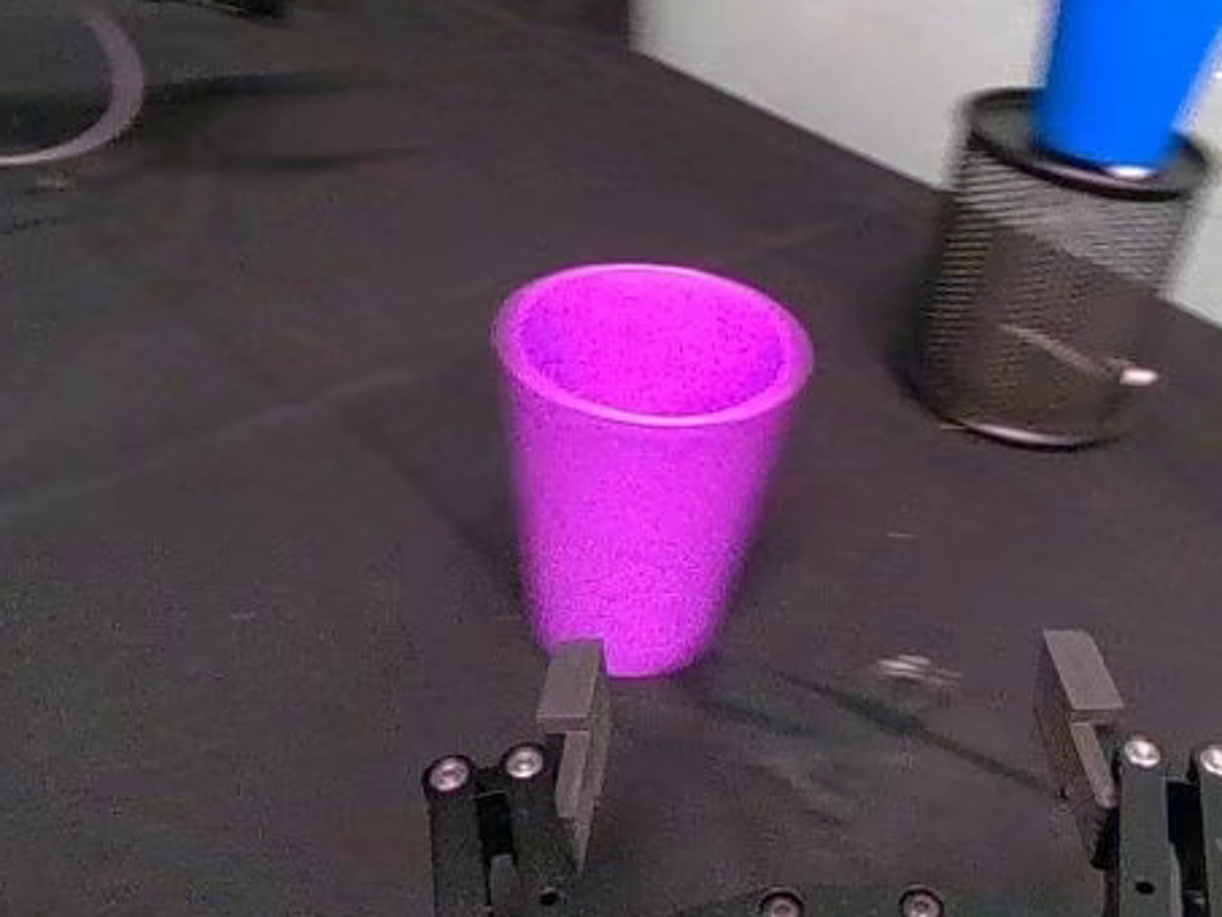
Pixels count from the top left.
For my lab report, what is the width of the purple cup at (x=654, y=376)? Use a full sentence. The true width of the purple cup at (x=654, y=376) is 5.8 cm.
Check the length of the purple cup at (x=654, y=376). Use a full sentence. Measured along its longest side, the purple cup at (x=654, y=376) is about 9.5 cm.
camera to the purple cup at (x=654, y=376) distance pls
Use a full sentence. The camera is separated from the purple cup at (x=654, y=376) by 26.5 cm.
